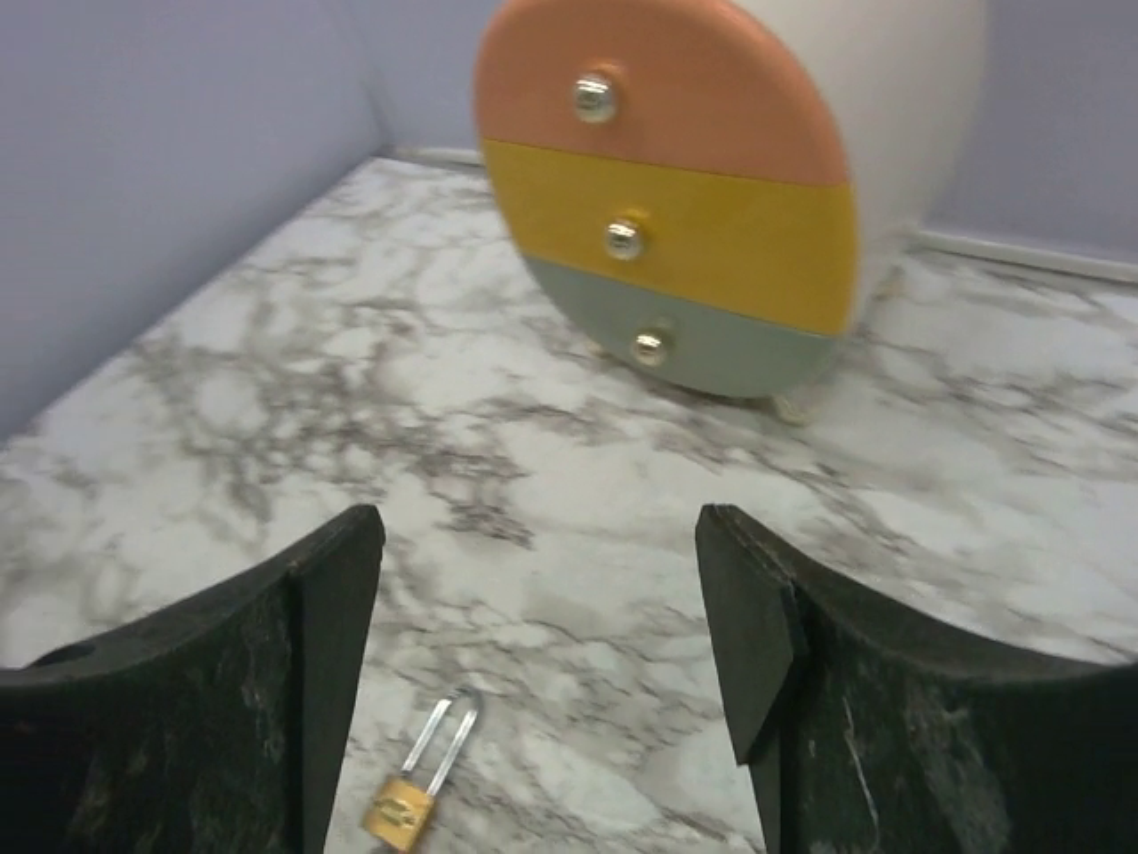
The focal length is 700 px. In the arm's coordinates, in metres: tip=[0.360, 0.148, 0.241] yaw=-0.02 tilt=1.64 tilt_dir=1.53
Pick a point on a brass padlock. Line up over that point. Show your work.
Brass padlock: at (397, 817)
Going straight down, the gripper lands at: (682, 813)
Offset right in the image: about -0.133 m
Offset up in the image: about 0.006 m
Image right, in the arm's axes = (cos(yaw), sin(yaw)) = (cos(-0.02), sin(-0.02)) = (1.000, -0.020)
Image up, in the arm's axes = (-sin(yaw), cos(yaw)) = (0.020, 1.000)
Move = offset right * image right + offset up * image up = -0.133 * (1.000, -0.020) + 0.006 * (0.020, 1.000) = (-0.133, 0.009) m
Goal = tip + move = (0.360, 0.148) + (-0.133, 0.009) = (0.227, 0.157) m
Length of the move = sqrt((-0.133)^2 + 0.009^2) = 0.133 m
Already lined up (within 0.02 m)? 0.133 >= 0.02, so no
